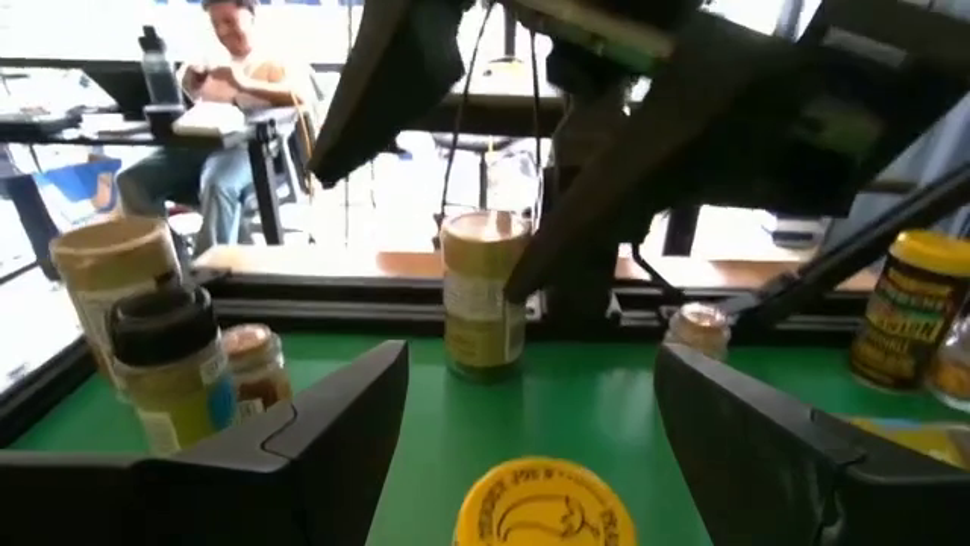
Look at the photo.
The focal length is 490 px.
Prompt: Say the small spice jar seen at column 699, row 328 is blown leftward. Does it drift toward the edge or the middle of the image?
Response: The middle

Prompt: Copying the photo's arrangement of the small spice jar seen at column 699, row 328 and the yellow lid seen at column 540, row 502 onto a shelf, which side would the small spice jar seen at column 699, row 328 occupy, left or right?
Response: Right

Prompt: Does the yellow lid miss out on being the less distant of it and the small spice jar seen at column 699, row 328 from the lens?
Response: No

